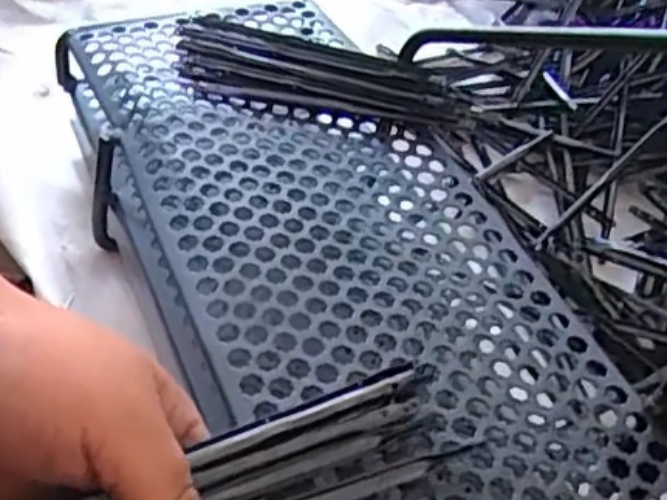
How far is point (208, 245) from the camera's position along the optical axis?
0.353 metres

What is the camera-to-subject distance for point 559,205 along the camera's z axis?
50.8 cm

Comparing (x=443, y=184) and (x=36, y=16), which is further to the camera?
(x=36, y=16)

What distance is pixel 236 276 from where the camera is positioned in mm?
341

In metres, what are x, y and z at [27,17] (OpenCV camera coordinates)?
(-0.211, -0.159, 0.583)

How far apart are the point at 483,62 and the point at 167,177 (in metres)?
0.284

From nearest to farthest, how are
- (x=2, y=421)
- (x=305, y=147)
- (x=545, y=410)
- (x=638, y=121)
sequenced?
(x=2, y=421) < (x=545, y=410) < (x=305, y=147) < (x=638, y=121)

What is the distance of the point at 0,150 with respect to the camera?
484 mm

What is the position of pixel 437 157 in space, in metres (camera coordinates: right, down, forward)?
(0.049, -0.044, 0.412)

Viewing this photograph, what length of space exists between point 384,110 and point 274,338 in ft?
0.470

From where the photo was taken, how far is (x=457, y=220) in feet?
1.265

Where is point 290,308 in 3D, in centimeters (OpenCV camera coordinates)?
(-1.7, 2.2, 33.5)

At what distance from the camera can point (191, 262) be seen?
345mm

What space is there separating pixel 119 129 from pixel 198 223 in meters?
0.077

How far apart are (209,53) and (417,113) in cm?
11.0

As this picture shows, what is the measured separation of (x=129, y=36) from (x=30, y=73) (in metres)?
0.123

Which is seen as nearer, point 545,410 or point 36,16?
point 545,410

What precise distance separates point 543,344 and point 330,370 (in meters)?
0.087

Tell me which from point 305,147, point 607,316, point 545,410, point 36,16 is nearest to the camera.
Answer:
point 545,410

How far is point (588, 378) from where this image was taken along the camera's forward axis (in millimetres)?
335

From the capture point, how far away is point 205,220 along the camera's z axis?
35.8cm

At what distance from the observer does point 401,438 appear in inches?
11.66

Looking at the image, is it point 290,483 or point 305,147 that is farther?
point 305,147
